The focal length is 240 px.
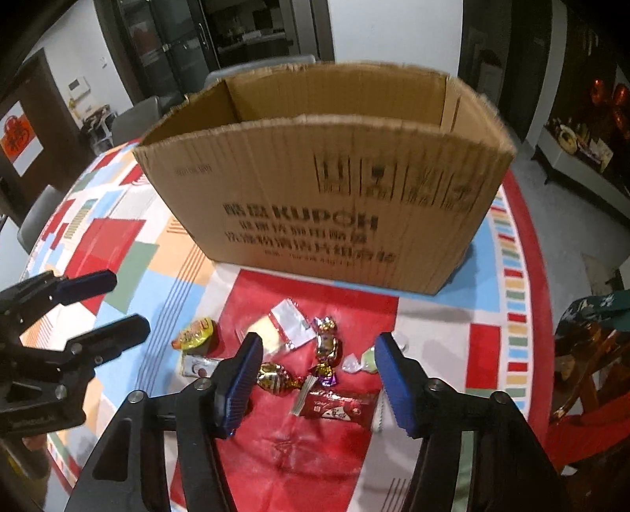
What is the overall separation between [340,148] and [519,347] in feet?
0.77

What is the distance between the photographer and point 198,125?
0.18 meters

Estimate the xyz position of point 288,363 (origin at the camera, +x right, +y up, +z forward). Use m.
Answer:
(-0.025, -0.077, 0.192)

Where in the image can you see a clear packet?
(283, 327)

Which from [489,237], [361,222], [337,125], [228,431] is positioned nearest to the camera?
[228,431]

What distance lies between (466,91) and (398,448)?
0.28 metres

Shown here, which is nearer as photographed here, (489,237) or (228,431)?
(228,431)

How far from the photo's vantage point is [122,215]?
1.126 ft

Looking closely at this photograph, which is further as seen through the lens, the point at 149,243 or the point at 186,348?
the point at 149,243

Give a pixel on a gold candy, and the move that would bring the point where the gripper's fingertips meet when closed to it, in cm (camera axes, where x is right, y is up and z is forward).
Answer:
(275, 380), offset (-3.4, -4.8, 4.3)

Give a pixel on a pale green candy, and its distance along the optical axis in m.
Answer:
[364,360], 0.180 m

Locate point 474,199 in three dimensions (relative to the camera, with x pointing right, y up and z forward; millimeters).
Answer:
(78, 36, 99)

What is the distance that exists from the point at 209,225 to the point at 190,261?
10.2cm

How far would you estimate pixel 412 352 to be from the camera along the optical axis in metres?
0.18

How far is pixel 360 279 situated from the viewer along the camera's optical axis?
205 millimetres

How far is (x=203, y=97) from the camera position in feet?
0.57

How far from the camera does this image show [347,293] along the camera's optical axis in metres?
0.22

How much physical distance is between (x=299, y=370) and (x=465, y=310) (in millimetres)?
159

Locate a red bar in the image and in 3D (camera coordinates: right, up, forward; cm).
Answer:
(338, 410), at (1.4, -10.1, 15.6)

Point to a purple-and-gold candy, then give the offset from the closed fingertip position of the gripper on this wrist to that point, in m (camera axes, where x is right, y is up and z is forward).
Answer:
(326, 347), offset (0.005, -0.023, 0.055)

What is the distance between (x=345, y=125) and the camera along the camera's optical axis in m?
0.09

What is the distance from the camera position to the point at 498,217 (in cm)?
24.0
